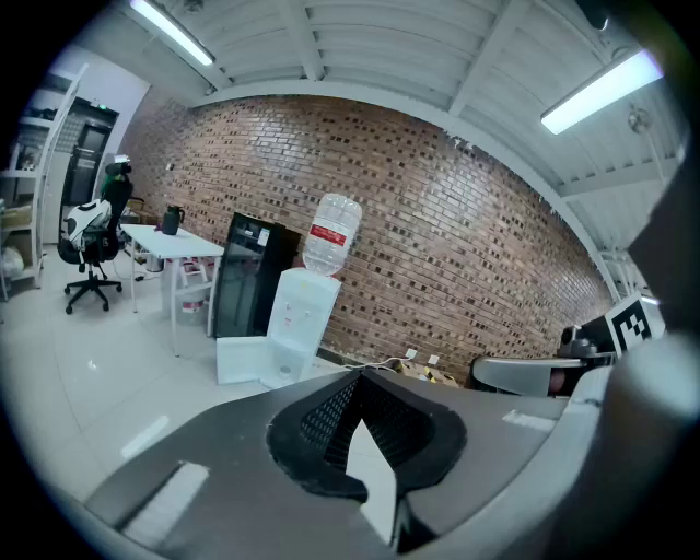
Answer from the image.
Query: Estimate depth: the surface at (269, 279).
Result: 104.3 cm
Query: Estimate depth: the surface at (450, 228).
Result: 119.4 cm
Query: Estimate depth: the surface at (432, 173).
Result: 112.5 cm
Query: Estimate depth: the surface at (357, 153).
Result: 114.7 cm
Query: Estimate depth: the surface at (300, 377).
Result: 94.6 cm
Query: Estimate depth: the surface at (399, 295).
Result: 132.1 cm
